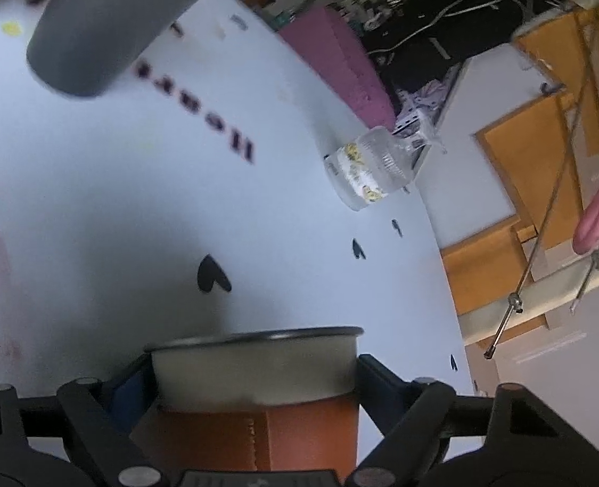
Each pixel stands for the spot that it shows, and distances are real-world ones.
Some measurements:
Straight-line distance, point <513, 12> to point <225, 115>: 96.7 cm.
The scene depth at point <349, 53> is 104.6 cm.
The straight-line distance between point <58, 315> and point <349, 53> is 110.6 cm.
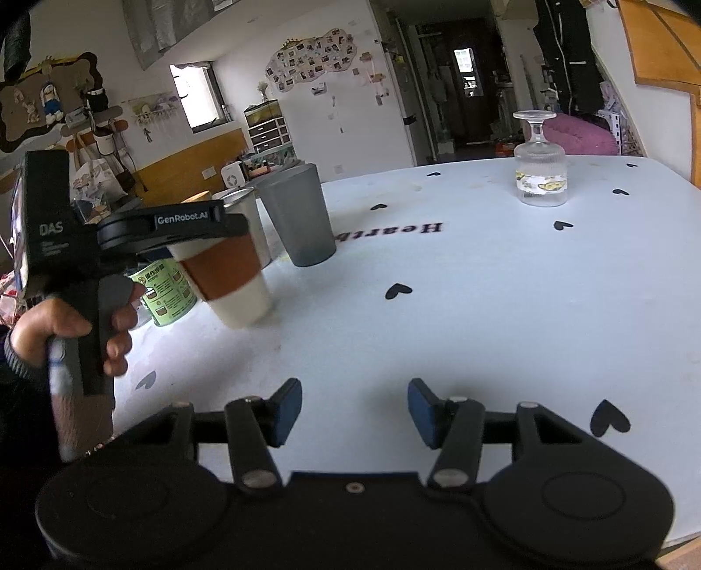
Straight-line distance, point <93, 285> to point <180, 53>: 302.3 cm.
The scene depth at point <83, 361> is 14.6 cm.
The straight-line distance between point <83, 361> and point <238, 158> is 325.2 cm.
